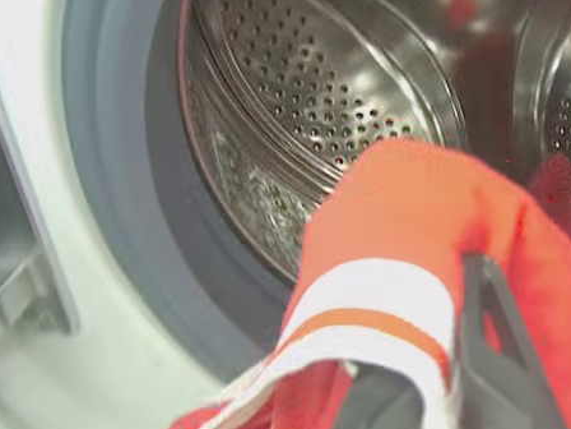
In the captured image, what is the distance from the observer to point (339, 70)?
2.077 ft

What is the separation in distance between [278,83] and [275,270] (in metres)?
0.318

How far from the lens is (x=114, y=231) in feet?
0.921

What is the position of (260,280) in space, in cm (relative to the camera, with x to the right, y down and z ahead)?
(-1.3, 3.7, 36.6)

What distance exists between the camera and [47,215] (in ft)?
0.935

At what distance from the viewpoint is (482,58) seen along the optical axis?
58.1cm

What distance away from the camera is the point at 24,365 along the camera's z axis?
0.324 m

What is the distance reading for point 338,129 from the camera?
667 millimetres

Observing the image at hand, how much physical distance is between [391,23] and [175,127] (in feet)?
1.155

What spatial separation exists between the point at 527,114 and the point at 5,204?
483 millimetres

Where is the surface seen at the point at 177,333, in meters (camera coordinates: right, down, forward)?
(-0.047, 0.054, 0.305)

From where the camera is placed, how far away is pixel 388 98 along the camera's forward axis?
63.1cm

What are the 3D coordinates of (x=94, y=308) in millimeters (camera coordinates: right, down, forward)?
(-81, 42, 309)

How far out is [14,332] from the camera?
1.025 ft

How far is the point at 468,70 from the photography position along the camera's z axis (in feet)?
1.936

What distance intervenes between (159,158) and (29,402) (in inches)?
5.49
